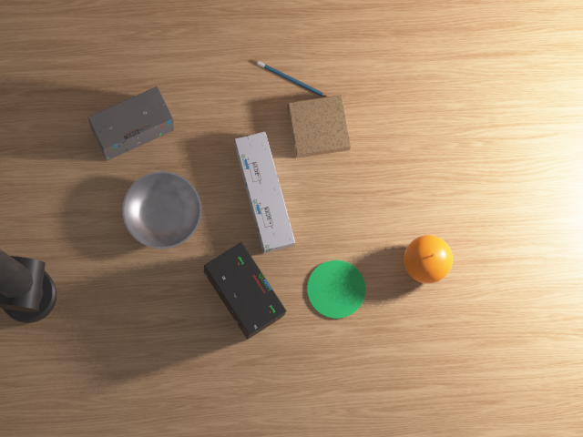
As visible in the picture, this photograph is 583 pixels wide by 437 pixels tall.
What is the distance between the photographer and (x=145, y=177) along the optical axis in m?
2.352

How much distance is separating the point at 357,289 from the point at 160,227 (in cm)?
33.3

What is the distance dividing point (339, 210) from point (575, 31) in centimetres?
51.0

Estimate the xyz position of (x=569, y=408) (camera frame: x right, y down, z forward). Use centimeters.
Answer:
(44.8, 30.6, 236.4)

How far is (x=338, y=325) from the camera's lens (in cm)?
236.2

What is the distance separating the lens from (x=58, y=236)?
7.735ft

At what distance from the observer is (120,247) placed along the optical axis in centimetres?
236.1

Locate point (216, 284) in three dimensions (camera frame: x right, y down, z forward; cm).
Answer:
(-11.7, 10.3, 228.8)

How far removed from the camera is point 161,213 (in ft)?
7.781

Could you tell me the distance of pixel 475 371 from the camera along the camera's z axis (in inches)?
93.07

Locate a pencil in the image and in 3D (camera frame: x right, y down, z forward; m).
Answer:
[291,78], at (-0.001, -0.231, 2.425)

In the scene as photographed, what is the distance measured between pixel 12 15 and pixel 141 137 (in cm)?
31.0

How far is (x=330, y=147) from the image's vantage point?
7.824 ft

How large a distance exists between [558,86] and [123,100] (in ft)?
2.382

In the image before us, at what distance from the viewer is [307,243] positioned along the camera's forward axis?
238.3cm
